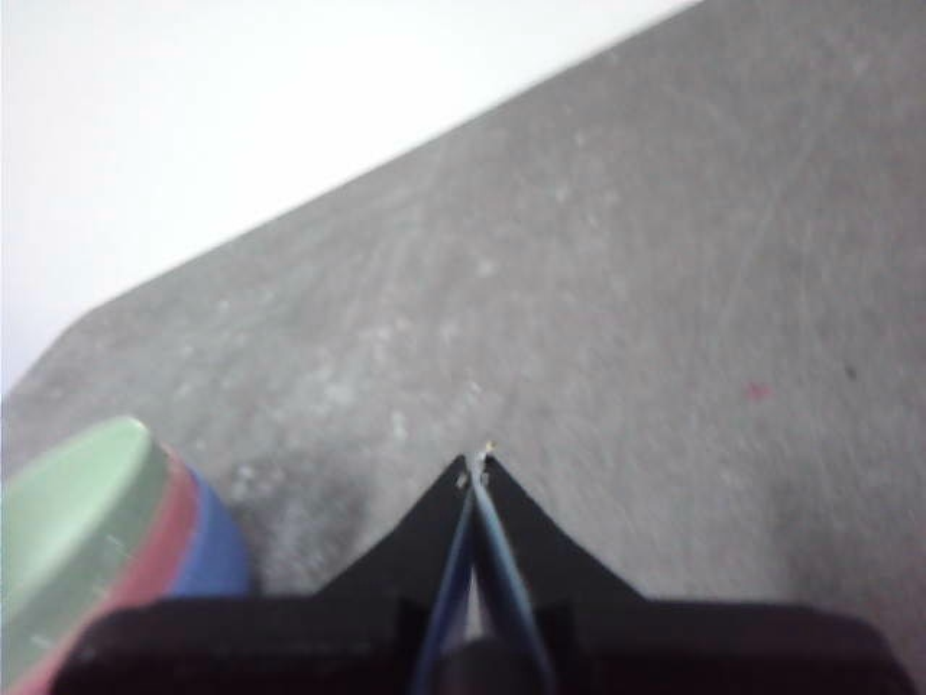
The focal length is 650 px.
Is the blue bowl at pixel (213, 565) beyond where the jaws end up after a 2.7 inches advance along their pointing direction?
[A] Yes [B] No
A

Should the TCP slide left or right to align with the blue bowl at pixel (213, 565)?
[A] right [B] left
B

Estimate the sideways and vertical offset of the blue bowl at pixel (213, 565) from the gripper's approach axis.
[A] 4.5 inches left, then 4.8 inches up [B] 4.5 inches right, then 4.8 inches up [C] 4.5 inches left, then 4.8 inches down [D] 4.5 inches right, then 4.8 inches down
C

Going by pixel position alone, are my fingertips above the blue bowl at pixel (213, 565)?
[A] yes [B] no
A

